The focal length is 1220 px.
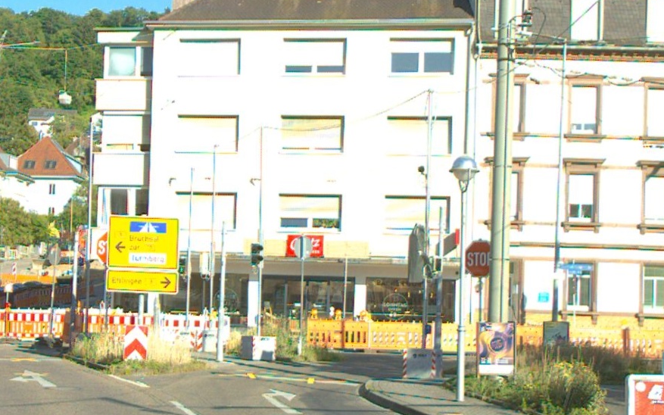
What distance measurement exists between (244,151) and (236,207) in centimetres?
215

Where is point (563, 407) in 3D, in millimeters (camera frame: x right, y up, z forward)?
(3214, -2656, 17395)

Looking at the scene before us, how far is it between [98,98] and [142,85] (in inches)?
76.6

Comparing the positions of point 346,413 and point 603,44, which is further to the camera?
point 603,44

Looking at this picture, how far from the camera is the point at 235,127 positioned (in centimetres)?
4978

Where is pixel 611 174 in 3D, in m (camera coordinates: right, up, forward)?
(10.80, 1.18, 49.59)

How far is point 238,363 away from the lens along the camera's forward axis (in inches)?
1189

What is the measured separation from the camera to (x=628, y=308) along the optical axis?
4919 centimetres

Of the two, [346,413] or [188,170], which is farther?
[188,170]

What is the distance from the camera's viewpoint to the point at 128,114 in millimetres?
50607

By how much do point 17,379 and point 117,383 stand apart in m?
2.32

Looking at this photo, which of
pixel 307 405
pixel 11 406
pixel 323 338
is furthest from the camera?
pixel 323 338

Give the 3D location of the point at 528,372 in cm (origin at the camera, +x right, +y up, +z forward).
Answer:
(319, -257, 2034)

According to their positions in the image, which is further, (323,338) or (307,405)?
(323,338)

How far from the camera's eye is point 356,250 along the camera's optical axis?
156ft

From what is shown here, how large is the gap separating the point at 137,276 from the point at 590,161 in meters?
25.6

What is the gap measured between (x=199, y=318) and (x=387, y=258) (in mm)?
7675

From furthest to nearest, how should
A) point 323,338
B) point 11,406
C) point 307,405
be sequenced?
point 323,338, point 307,405, point 11,406

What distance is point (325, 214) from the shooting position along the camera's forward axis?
49261 millimetres

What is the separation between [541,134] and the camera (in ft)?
162

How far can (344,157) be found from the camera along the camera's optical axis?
49.2 metres

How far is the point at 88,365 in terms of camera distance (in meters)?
28.2

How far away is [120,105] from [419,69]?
12.3 metres
